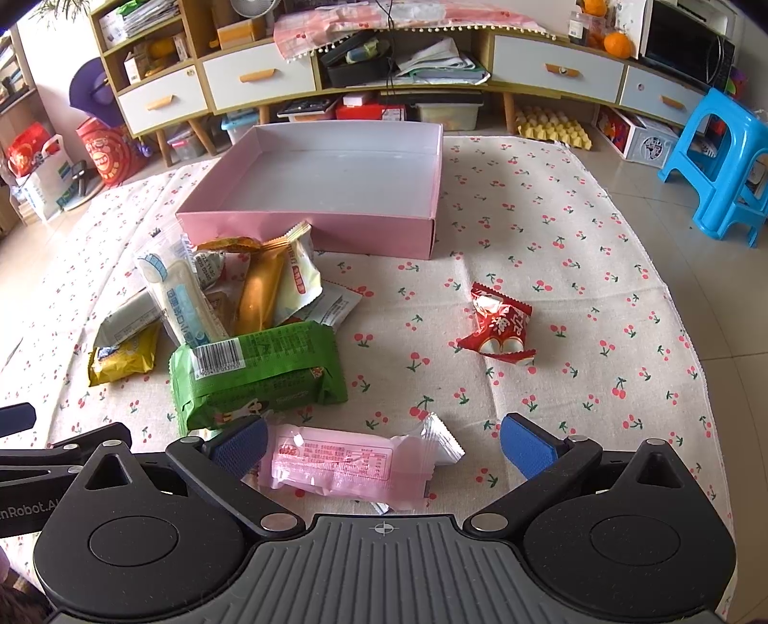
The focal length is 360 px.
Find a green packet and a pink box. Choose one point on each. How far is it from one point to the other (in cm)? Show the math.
Green packet: pixel (286, 367), depth ~ 19.8 cm
Pink box: pixel (364, 183), depth ~ 37.1 cm
Offset across the image ~ 18.6 cm
Depth offset = 37.1 - 19.8 = 17.3 cm
Distance = sqrt(offset across the image**2 + depth offset**2) = sqrt(18.6**2 + 17.3**2) = 25.4 cm
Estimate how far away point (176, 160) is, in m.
1.139
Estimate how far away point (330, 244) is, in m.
0.302
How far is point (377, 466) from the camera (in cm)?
17.1
